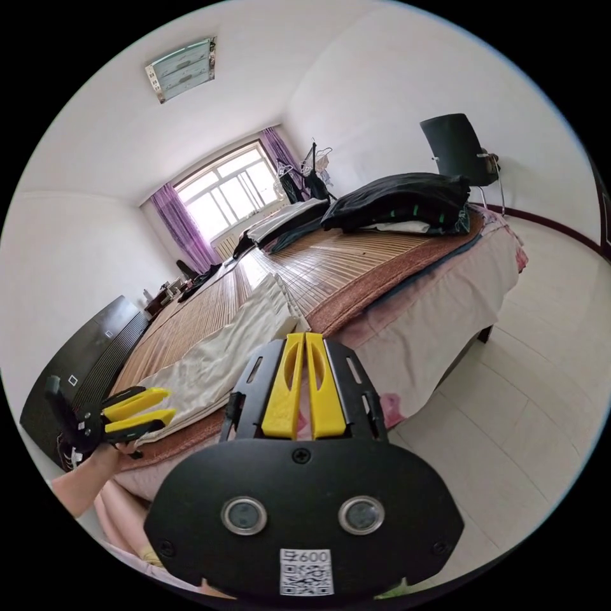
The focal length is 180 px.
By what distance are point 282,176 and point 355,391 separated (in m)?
3.42

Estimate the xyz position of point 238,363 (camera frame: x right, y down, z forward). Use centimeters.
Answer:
(-12.4, 9.4, 31.6)

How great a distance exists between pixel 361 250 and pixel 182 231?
4.24m

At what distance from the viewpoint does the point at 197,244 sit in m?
3.34

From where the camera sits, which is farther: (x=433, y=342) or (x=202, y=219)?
(x=202, y=219)

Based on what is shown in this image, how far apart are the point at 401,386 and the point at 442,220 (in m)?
0.36

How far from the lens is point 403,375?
263 mm

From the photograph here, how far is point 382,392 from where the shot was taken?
0.26 meters

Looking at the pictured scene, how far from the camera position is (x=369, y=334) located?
26.8cm

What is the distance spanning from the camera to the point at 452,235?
30.9 cm

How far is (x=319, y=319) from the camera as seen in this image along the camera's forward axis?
276 millimetres

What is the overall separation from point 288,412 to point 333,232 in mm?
732

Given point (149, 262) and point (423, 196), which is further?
point (149, 262)

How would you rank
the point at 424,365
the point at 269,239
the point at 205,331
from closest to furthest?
the point at 424,365
the point at 205,331
the point at 269,239

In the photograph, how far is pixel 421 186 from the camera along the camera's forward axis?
30.9 centimetres

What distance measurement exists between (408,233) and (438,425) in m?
0.76

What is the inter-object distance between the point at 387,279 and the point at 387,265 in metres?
0.05

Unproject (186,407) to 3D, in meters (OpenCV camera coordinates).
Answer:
(-0.248, 0.196, 0.296)

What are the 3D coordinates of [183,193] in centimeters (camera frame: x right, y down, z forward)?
(-274.4, -268.6, 296.5)

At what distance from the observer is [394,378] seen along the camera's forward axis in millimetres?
262

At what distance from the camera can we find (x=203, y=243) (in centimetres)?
337.7

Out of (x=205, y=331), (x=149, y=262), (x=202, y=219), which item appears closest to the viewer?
(x=205, y=331)

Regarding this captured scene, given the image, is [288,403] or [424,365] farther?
[424,365]
